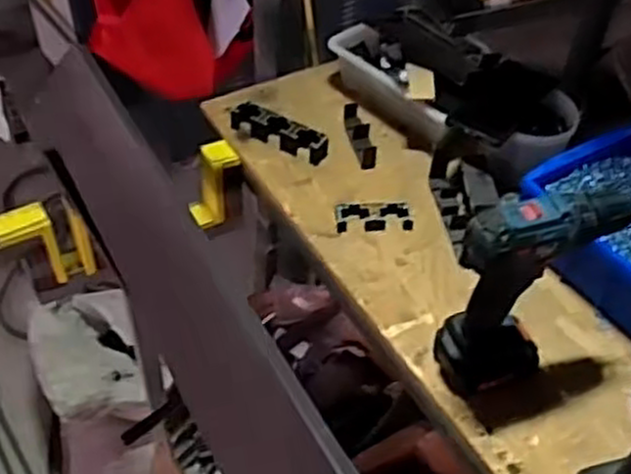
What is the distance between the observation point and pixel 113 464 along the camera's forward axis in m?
1.58

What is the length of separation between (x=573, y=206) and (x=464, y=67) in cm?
46.8

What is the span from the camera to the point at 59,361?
1548 millimetres

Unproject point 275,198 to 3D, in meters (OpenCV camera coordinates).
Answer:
(-0.049, -0.047, 0.949)

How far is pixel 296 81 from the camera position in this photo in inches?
43.52

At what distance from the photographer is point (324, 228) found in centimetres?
91.5

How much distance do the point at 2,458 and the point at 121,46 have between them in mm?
923

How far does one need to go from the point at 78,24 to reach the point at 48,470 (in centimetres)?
104.0

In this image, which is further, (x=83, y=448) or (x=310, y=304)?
(x=83, y=448)

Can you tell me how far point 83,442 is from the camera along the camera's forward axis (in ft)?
5.21

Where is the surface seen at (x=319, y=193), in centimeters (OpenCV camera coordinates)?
(0.5, -5.4, 96.0)

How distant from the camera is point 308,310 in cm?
143.2

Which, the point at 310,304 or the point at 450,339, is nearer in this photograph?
the point at 450,339

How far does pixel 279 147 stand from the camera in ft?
3.34

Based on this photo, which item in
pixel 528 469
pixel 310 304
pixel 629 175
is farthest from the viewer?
pixel 310 304

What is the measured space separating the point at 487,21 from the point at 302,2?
26.7cm

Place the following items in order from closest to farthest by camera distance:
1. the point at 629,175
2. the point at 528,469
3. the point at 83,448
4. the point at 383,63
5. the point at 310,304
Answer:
the point at 528,469
the point at 629,175
the point at 383,63
the point at 310,304
the point at 83,448

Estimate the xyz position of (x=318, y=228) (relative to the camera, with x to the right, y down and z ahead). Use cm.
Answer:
(0.4, -1.0, 91.5)

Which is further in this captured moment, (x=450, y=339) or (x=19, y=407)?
(x=19, y=407)

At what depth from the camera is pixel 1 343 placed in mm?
1868

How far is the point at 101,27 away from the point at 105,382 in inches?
28.92

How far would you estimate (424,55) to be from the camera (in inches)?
43.41

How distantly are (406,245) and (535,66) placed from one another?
327 millimetres
